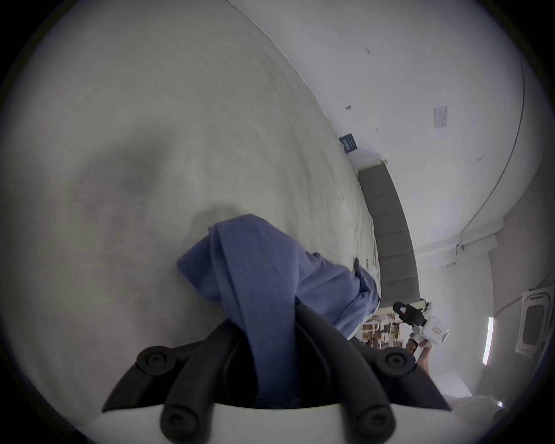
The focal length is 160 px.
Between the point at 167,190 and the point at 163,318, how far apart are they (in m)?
0.083

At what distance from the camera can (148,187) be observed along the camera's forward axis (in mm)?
82

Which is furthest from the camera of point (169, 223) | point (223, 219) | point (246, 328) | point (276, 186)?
point (276, 186)

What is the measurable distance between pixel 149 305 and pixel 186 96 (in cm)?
17.4

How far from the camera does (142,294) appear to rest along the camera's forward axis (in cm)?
6.8

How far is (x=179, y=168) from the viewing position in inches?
4.04

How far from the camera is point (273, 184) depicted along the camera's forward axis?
0.646 ft

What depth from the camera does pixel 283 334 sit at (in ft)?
0.227

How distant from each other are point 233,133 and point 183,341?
19.2 cm

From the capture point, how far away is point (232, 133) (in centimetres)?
15.7

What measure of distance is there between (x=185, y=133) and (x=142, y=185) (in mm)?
60

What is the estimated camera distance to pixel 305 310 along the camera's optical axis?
8.1 cm

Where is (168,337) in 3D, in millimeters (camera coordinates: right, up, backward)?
(-68, -72, -70)

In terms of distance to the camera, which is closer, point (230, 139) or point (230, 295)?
point (230, 295)

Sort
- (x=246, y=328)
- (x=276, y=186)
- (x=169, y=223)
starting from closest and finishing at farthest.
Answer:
1. (x=246, y=328)
2. (x=169, y=223)
3. (x=276, y=186)

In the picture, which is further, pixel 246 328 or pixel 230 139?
pixel 230 139

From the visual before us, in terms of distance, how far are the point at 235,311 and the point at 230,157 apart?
0.133 meters

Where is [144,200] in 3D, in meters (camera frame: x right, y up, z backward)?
(-0.082, 0.014, -0.079)

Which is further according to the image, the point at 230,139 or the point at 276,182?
the point at 276,182

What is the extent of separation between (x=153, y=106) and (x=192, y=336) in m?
0.173

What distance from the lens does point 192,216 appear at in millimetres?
106

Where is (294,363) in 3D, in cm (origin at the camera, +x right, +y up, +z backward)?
(0.9, -7.2, -6.4)

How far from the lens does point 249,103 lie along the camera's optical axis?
195 mm
